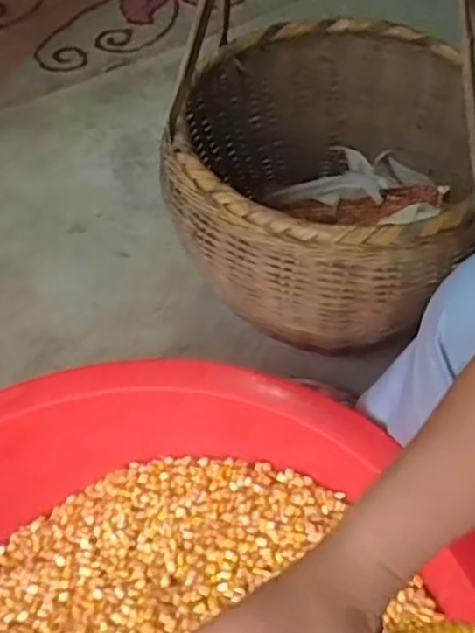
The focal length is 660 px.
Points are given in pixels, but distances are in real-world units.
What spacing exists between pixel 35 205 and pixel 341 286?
0.707m

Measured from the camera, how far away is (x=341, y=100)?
967 millimetres

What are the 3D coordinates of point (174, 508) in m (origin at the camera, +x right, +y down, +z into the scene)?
(-0.067, 0.208, 0.733)

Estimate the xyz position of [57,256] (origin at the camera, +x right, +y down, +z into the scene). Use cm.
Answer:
(-28.2, -9.5, 107.2)

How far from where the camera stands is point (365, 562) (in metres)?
0.296

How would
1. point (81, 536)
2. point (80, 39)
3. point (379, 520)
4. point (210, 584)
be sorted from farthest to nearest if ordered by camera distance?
point (80, 39)
point (81, 536)
point (210, 584)
point (379, 520)

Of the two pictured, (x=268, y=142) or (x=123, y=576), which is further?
(x=268, y=142)

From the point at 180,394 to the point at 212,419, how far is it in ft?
0.150

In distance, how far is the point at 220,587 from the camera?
0.670 m

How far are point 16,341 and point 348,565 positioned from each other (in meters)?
0.756

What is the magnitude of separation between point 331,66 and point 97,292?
18.56 inches

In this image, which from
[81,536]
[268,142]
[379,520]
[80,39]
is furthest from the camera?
[80,39]

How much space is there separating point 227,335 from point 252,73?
365mm

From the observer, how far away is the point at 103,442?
2.456 feet

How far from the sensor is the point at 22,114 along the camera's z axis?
1261mm

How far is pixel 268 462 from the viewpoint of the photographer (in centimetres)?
72.7

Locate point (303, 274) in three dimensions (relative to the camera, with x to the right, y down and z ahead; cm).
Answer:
(6.8, -4.2, 66.5)

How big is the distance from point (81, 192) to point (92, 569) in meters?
0.663

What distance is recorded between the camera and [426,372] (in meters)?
0.455

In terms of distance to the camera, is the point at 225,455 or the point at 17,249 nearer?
the point at 225,455

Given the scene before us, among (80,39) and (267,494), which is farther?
(80,39)

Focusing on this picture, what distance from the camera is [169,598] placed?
2.212 ft

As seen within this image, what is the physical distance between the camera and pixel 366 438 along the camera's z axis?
64.8cm
